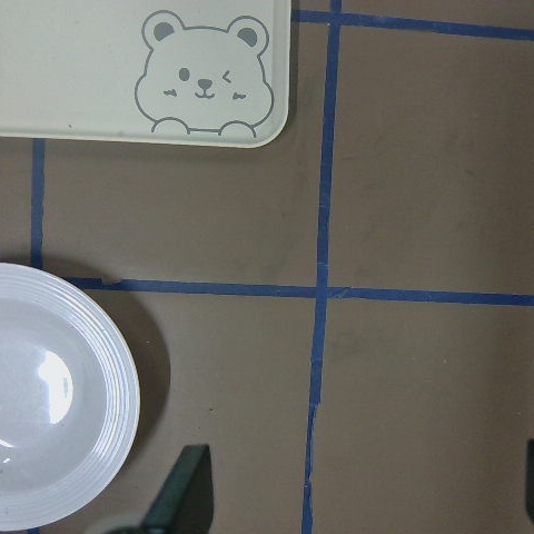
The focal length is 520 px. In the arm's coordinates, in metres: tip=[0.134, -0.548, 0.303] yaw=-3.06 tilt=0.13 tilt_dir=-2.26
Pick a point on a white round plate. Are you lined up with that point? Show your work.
White round plate: at (53, 386)
Where the gripper would land: (311, 326)
Offset right in the image ~ -0.223 m
Offset up in the image ~ -0.044 m
Image right, in the arm's axes = (cos(yaw), sin(yaw)) = (cos(-3.06), sin(-3.06)) = (-0.997, -0.082)
Image up, in the arm's axes = (-sin(yaw), cos(yaw)) = (0.082, -0.997)
Move = offset right * image right + offset up * image up = -0.223 * (-0.997, -0.082) + (-0.044) * (0.082, -0.997) = (0.219, 0.062) m
Target = tip + move = (0.134, -0.548) + (0.219, 0.062) = (0.353, -0.486) m
Length of the move = sqrt(0.219**2 + 0.062**2) = 0.228 m
Lined up (within 0.02 m)? 0.228 >= 0.02, so no
